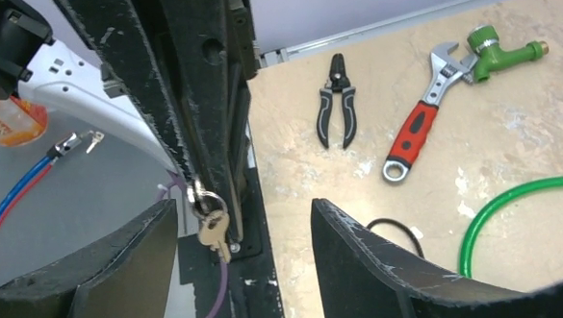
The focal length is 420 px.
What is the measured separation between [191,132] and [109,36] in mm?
45

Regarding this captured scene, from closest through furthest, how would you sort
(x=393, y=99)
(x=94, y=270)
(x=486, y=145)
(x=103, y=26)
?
(x=94, y=270) → (x=103, y=26) → (x=486, y=145) → (x=393, y=99)

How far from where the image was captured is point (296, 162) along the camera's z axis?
61.5cm

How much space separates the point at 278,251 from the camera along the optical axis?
1.832ft

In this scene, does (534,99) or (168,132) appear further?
(534,99)

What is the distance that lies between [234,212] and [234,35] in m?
0.07

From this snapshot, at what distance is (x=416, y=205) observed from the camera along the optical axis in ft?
1.82

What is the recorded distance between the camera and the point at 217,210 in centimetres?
16.7

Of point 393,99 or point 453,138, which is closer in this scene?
point 453,138

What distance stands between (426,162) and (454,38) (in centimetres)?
22.9

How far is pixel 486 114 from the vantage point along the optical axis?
0.60 m

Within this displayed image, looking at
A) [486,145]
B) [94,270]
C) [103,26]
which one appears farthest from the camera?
[486,145]

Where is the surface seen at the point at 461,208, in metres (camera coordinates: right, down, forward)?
(0.222, 0.062, 0.541)

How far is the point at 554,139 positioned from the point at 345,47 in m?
0.32

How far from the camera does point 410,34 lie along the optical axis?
69.1 centimetres

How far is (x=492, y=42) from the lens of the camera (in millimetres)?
616

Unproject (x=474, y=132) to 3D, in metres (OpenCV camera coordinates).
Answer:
(0.262, -0.037, 0.588)

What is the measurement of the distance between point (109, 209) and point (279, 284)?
0.28 m

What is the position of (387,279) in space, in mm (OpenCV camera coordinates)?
(19, 22, 80)

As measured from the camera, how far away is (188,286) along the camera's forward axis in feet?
1.79

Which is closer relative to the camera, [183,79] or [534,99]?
[183,79]

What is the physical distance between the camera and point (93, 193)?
2.105ft

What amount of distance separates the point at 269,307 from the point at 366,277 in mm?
468
